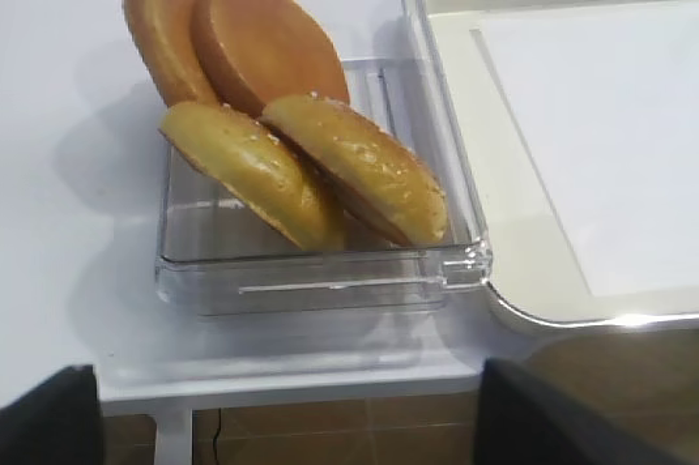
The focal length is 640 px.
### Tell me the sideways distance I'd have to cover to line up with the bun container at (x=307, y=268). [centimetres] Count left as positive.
-1.0

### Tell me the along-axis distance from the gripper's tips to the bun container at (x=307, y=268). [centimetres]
13.3

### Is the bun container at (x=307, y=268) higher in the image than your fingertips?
yes

